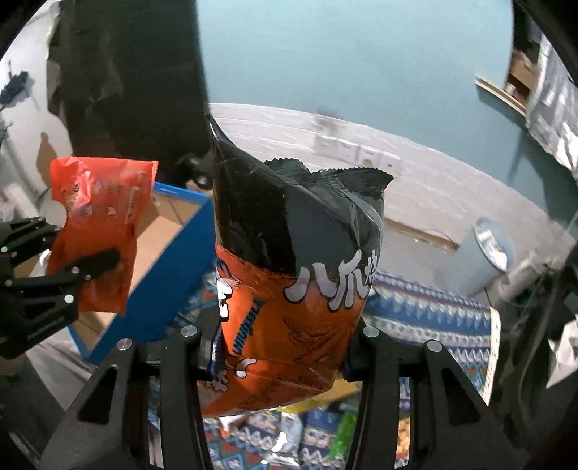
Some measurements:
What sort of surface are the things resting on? They are on a table covered with a patterned blue and white cloth.
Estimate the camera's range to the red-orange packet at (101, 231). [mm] 143
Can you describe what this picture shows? Black robot grippers are at work over a cluttered table with a patterned cloth, with shiny orange packets, a blue-edged box and other small items in view.
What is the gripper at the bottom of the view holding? A shiny orange and black packet.
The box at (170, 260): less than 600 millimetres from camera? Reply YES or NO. YES
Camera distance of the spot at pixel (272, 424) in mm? 231
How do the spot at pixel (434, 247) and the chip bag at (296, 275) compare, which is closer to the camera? chip bag at (296, 275)
